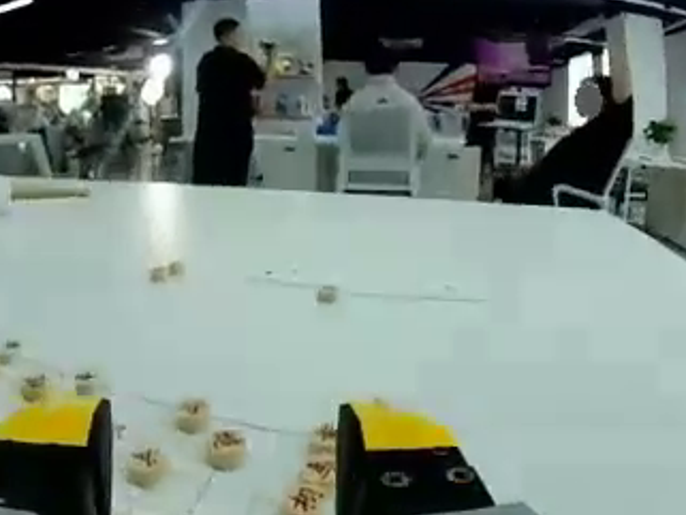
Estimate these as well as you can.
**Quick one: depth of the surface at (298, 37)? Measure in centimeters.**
394.0

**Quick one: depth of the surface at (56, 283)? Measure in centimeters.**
48.4

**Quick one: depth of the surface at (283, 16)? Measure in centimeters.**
393.5

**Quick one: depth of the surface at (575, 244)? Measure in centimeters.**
75.2

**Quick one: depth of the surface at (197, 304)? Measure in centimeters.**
48.1

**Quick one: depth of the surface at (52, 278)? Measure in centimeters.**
49.3

